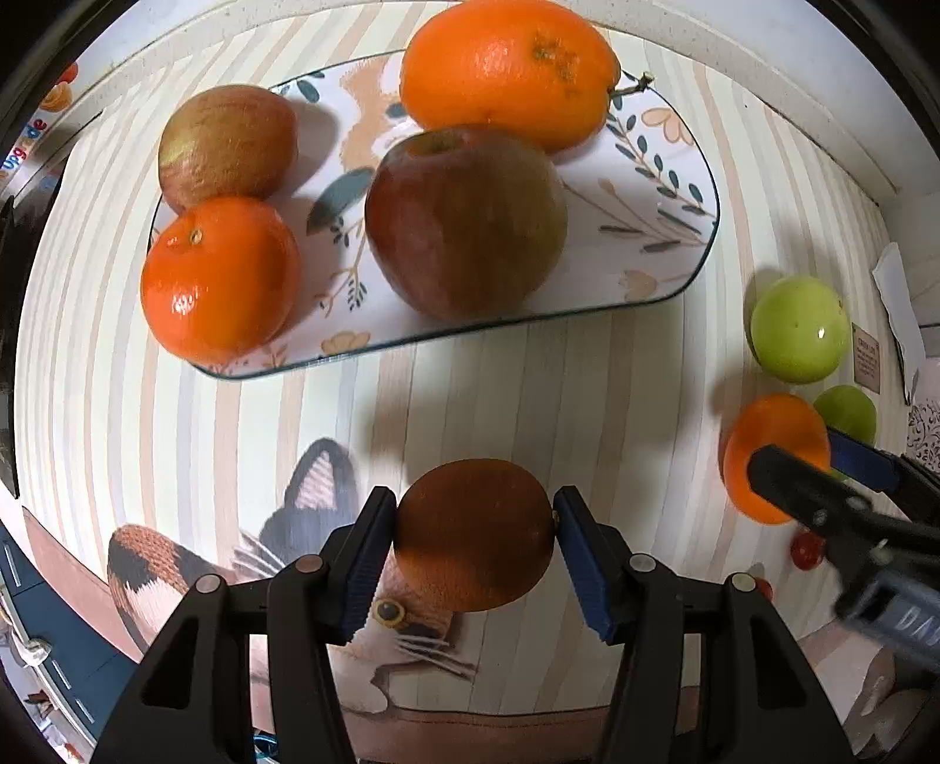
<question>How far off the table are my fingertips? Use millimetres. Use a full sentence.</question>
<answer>The fingertips are 17 millimeters off the table.</answer>
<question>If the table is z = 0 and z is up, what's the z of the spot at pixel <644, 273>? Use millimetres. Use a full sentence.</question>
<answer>Relative to the table, the height of the spot at pixel <644, 273> is 19 millimeters.</answer>
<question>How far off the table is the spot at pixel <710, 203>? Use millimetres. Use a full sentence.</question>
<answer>The spot at pixel <710, 203> is 28 millimeters above the table.</answer>
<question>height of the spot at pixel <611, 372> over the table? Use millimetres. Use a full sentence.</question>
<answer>The spot at pixel <611, 372> is 0 millimeters above the table.</answer>
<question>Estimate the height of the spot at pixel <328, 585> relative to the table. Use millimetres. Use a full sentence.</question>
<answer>Measured up from the table, the spot at pixel <328, 585> is at 77 millimeters.</answer>
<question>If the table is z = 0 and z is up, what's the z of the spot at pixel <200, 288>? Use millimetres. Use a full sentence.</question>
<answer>Measured up from the table, the spot at pixel <200, 288> is at 59 millimeters.</answer>
